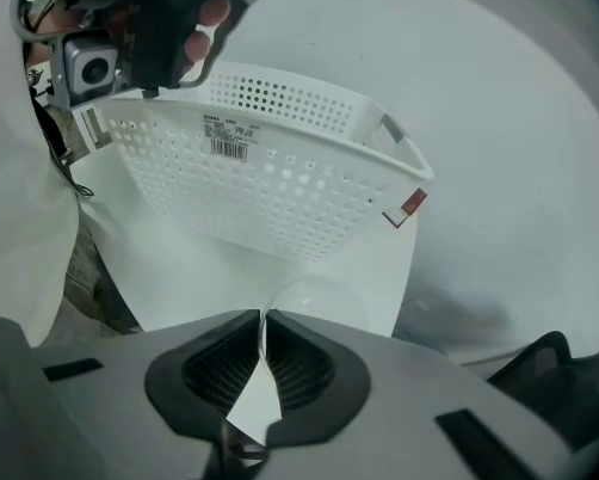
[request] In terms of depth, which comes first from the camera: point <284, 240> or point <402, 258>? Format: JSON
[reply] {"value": "point <284, 240>"}
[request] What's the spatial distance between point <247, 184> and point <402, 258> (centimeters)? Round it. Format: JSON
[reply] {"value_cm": 37}
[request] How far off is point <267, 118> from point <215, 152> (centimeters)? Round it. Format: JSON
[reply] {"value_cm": 6}
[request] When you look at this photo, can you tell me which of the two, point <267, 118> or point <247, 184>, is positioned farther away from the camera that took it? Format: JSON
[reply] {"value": "point <247, 184>"}
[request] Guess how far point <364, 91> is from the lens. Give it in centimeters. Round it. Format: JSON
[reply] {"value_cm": 43}
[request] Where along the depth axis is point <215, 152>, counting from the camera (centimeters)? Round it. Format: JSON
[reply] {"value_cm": 13}
